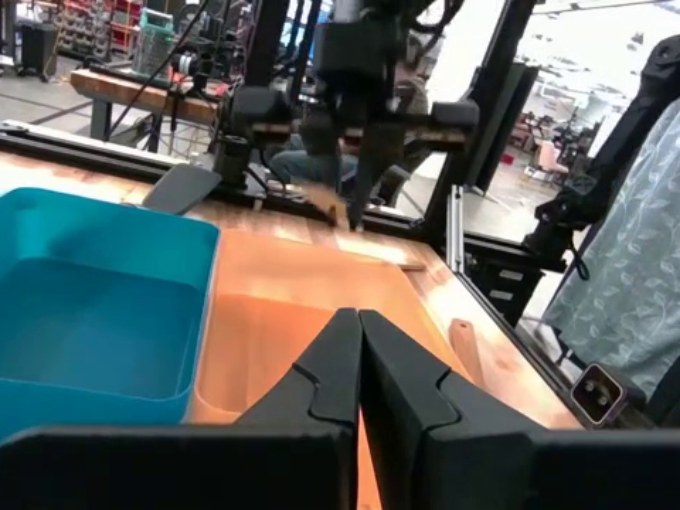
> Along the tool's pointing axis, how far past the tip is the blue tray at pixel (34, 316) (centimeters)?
I'd say 23.8 cm.
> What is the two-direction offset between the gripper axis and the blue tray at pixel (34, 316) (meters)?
It's 0.243 m to the left and 0.117 m down.
